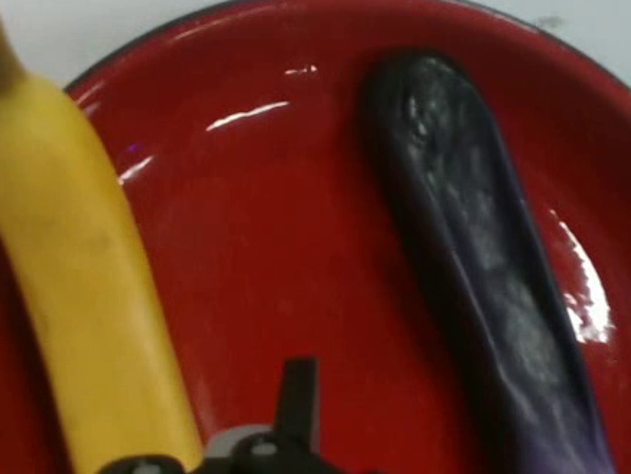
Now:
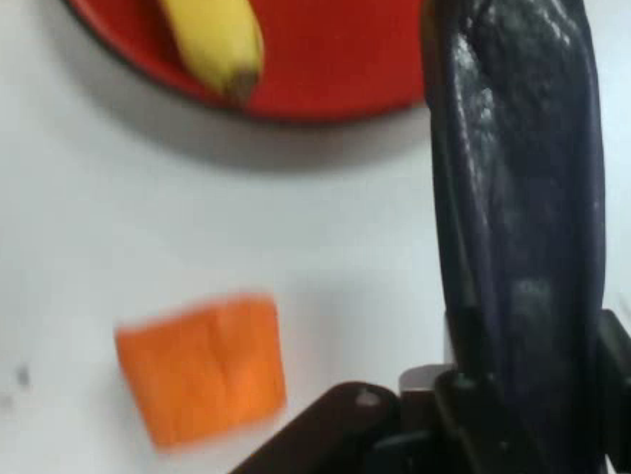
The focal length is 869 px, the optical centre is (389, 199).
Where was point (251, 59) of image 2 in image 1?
out of view
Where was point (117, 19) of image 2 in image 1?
out of view
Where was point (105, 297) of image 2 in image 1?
out of view
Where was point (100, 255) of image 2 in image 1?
out of view
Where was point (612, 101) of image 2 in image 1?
out of view
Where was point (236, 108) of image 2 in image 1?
out of view
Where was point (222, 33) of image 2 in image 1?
out of view
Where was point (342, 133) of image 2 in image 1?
out of view
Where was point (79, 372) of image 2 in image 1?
out of view
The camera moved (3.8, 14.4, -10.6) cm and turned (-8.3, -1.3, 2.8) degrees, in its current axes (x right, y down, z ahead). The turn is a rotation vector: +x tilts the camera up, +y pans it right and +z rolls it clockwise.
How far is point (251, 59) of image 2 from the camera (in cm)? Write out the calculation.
Same point in image 1: out of view, so can't triangulate
Depth: about 33.3 cm
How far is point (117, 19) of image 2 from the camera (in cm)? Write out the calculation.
Same point in image 1: out of view, so can't triangulate
Depth: about 35.2 cm
